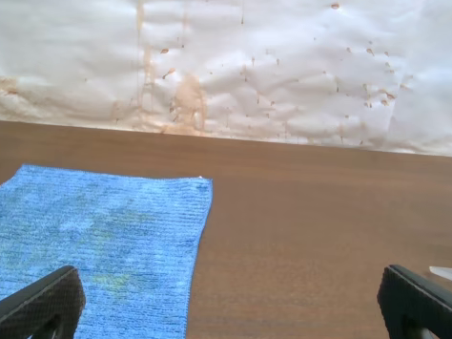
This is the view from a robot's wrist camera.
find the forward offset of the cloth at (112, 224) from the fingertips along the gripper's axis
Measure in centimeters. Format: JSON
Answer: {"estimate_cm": 22.6}
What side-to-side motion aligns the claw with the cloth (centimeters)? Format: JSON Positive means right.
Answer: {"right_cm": -15.1}
